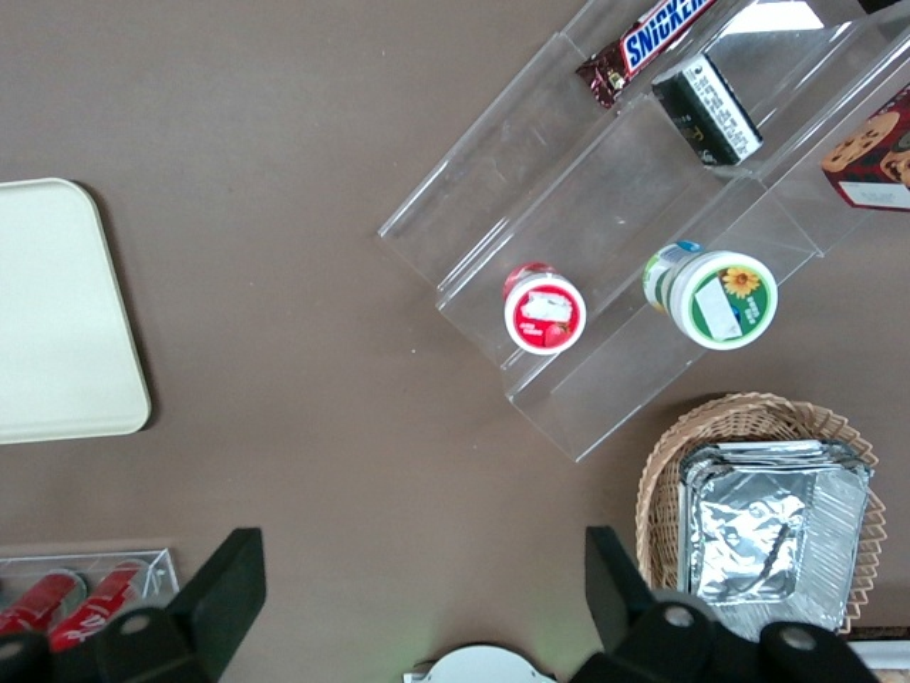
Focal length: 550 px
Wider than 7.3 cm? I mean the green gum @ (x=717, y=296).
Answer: No
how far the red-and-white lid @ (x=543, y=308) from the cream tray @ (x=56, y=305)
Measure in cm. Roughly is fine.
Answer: Estimated: 51 cm.
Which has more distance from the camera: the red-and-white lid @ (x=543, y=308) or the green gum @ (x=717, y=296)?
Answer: The red-and-white lid is further.
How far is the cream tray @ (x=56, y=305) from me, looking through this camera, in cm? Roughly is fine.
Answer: Around 56 cm.
